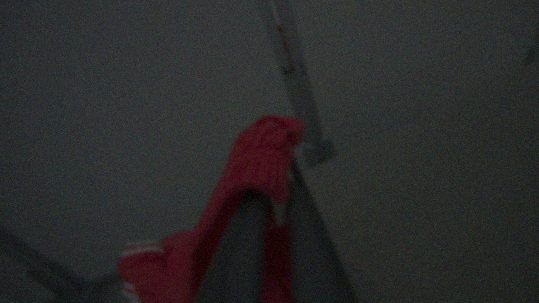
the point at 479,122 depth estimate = 35.1 centimeters
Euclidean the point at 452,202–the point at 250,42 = 51.9 centimeters
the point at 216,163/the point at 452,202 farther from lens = the point at 216,163
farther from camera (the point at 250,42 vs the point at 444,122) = the point at 250,42
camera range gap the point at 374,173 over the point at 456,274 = 14.6 centimeters
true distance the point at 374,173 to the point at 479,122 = 21.8 centimeters
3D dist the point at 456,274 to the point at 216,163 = 58.9 centimeters
